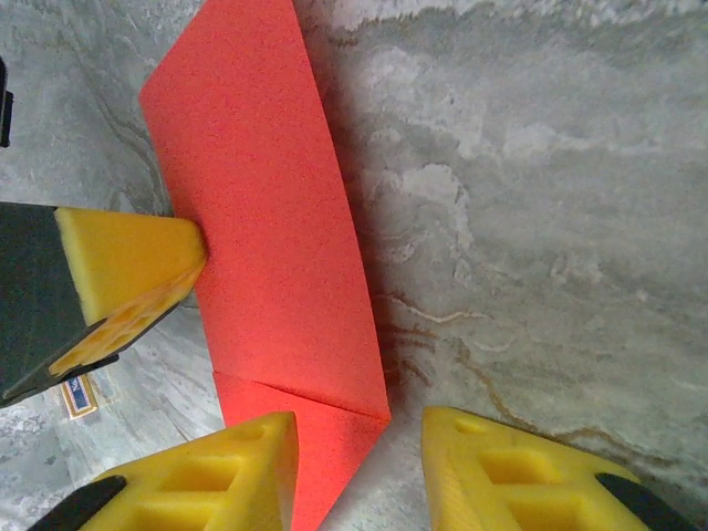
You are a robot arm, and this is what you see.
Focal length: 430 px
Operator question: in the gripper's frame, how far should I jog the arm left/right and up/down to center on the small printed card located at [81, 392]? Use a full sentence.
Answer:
To center the small printed card located at [81, 392] on the tool axis, the gripper moves 22.2 centimetres to the left and 16.7 centimetres down.
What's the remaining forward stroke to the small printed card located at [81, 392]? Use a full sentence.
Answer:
Along the tool axis, the small printed card located at [81, 392] sits beyond the tool tip by 20.0 centimetres.
